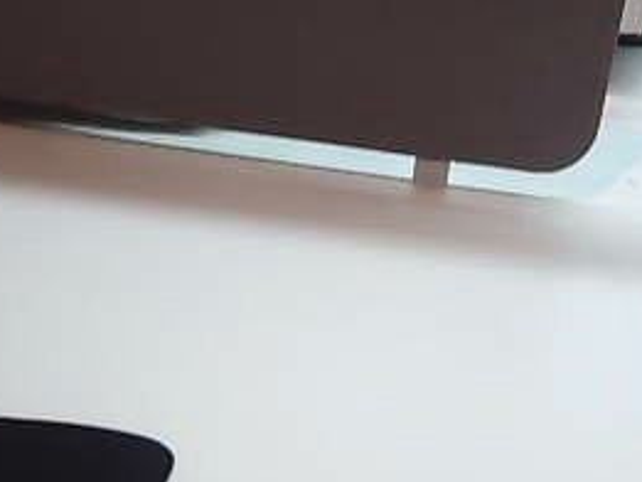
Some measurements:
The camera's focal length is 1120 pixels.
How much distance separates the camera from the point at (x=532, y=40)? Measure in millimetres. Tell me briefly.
685 millimeters from the camera.

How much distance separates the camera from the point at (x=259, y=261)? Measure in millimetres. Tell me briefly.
619 millimeters from the camera.

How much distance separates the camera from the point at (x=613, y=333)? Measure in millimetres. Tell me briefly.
572 millimeters from the camera.

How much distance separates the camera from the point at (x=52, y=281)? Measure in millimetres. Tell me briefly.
578 millimeters from the camera.

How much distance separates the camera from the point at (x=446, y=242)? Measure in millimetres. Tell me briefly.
664 millimeters from the camera.

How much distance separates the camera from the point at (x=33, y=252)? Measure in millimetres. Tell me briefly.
607 millimeters from the camera.

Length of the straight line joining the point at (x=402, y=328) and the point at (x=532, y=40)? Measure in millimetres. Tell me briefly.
They're about 224 millimeters apart.

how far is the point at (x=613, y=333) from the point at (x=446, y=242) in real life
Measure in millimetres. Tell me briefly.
It comes to 129 millimeters.

